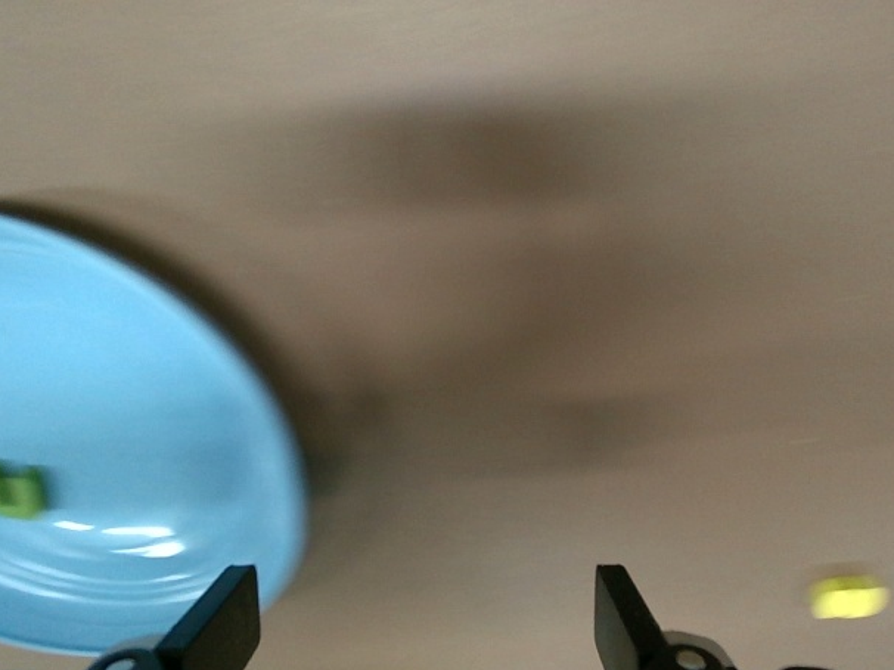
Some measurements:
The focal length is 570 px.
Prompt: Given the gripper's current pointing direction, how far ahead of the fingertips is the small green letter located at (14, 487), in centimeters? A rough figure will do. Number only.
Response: 6

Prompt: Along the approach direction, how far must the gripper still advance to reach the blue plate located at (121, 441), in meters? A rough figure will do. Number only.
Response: 0.06

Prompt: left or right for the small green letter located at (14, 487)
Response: left

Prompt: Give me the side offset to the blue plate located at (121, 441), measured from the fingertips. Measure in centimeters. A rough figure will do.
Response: 12 to the left

